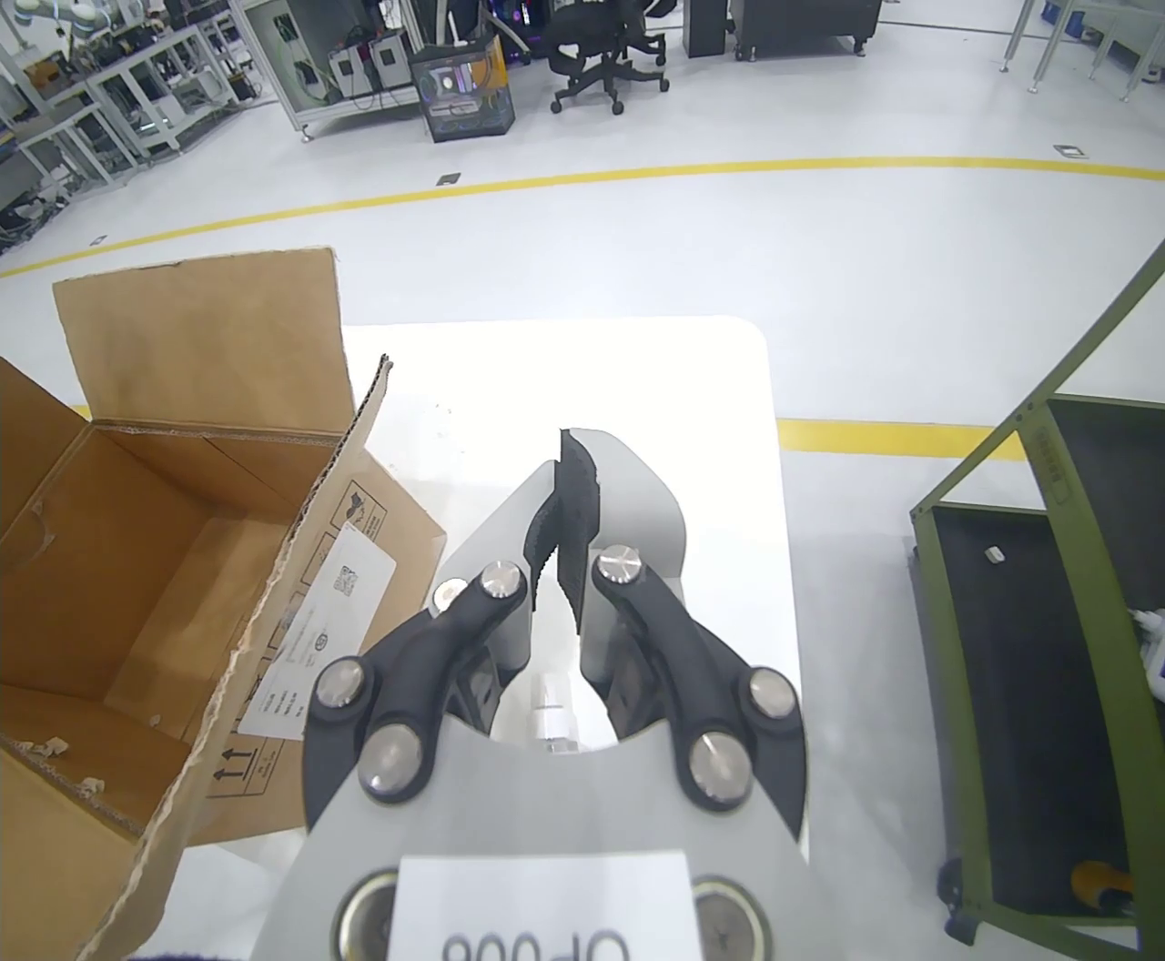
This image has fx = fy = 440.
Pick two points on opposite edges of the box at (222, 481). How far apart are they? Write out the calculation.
Physical size: about 34.0 cm
Opposite edges: (222, 257), (222, 838)
Size in pixels = 838 - 257 = 581 px
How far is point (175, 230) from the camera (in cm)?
254.6
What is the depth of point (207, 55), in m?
3.518
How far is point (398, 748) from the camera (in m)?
0.059
